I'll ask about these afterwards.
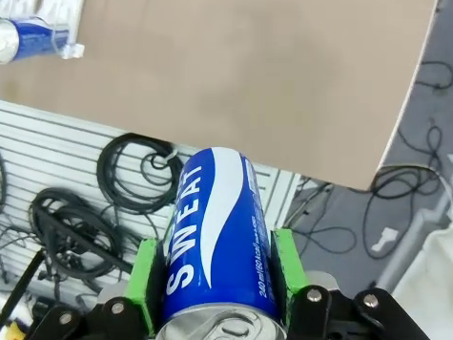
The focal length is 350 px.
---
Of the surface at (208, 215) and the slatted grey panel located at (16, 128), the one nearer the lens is the surface at (208, 215).
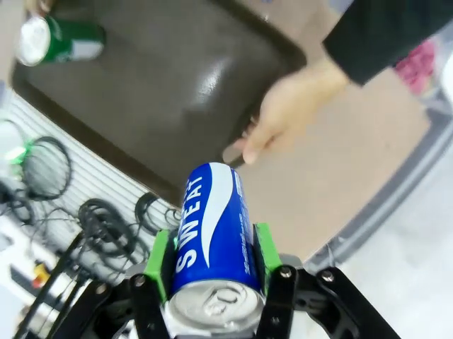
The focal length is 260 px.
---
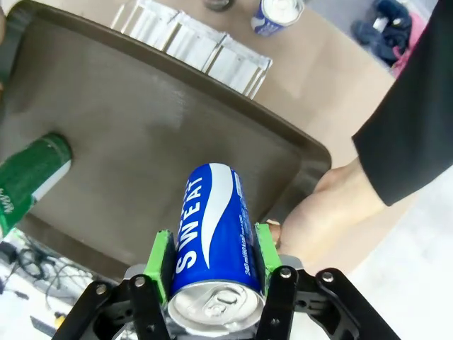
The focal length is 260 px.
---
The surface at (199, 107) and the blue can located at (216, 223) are 5 inches apart.
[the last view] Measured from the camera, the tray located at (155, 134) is 10 inches away.
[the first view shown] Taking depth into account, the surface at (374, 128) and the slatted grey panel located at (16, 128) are 28 inches apart.
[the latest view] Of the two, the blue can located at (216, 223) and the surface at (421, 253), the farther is the surface at (421, 253).
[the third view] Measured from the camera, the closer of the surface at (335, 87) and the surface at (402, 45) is the surface at (335, 87).
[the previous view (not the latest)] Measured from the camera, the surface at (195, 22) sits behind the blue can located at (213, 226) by 6 inches.
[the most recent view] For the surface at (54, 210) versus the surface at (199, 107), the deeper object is the surface at (54, 210).
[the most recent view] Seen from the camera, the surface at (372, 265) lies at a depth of 62 inches.
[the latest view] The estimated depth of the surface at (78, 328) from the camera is 3 inches.
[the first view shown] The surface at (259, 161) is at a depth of 20 inches.
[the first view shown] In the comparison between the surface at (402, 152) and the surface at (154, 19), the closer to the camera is the surface at (154, 19).
